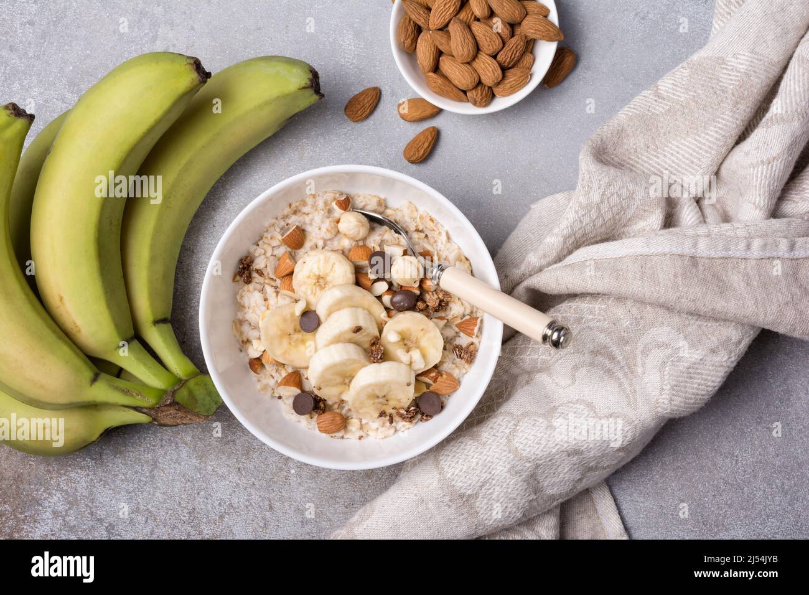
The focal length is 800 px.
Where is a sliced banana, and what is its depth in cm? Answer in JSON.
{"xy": [350, 301], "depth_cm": 40.9}
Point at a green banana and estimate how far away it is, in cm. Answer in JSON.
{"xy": [96, 213], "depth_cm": 40.0}
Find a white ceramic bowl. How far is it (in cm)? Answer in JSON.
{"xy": [236, 362], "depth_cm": 42.9}
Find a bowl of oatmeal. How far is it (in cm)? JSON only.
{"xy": [348, 318], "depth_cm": 39.8}
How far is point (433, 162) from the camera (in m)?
0.465
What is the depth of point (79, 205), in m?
0.398
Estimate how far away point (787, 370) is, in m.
0.456
